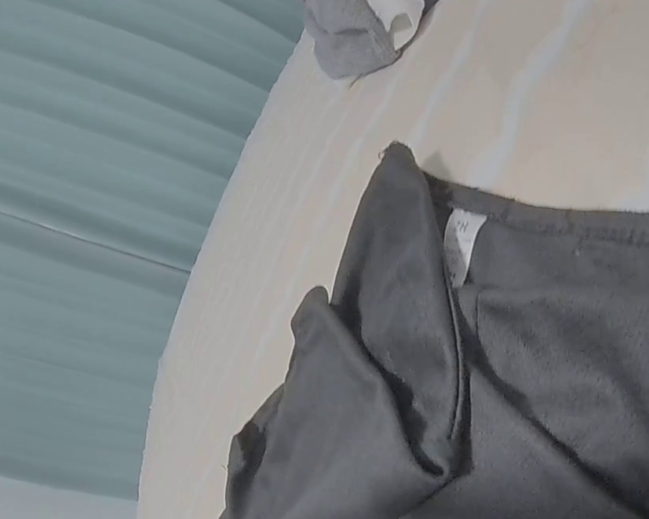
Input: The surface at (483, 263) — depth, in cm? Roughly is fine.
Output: Roughly 13 centimeters from the viewpoint.
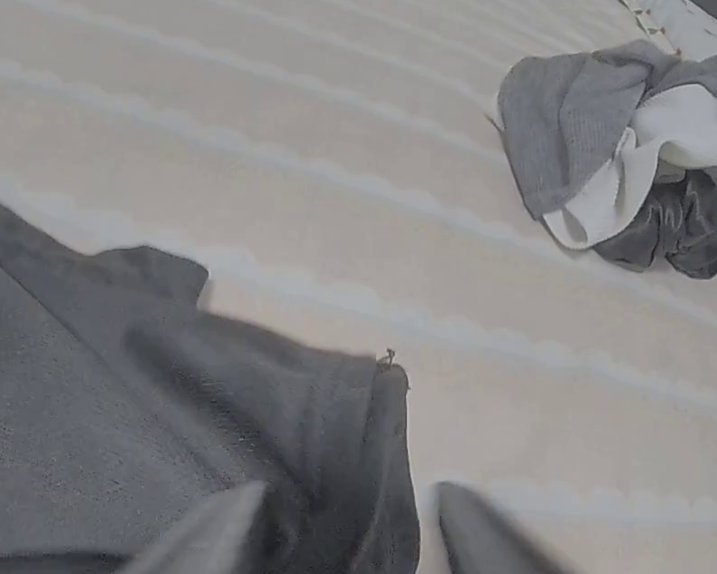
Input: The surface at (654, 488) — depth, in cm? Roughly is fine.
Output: Roughly 22 centimeters from the viewpoint.
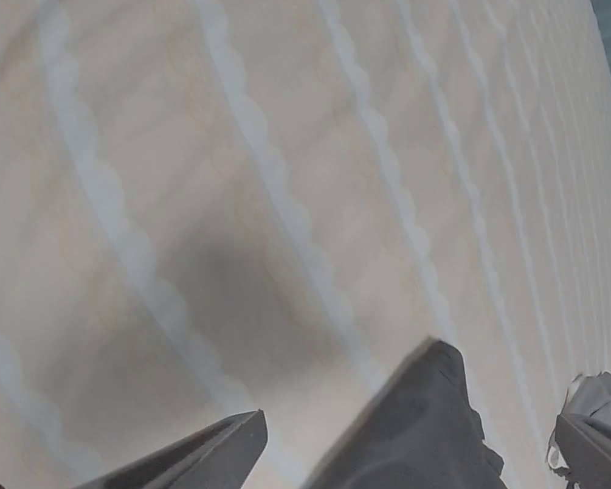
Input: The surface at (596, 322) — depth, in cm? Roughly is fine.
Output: Roughly 45 centimeters from the viewpoint.
